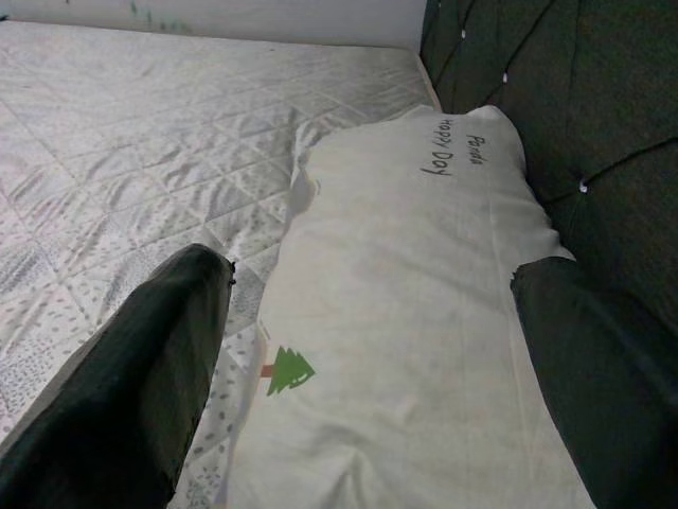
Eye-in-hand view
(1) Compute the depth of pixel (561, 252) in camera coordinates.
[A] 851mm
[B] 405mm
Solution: [B] 405mm
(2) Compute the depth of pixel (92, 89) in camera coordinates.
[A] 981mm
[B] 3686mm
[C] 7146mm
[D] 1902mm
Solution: [A] 981mm
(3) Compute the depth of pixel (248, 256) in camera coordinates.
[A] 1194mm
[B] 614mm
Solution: [B] 614mm
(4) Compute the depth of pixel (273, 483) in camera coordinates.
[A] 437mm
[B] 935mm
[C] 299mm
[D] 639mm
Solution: [C] 299mm
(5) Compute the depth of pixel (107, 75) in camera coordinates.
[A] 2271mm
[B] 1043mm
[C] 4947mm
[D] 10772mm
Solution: [B] 1043mm
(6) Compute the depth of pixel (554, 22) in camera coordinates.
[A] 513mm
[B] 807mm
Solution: [A] 513mm
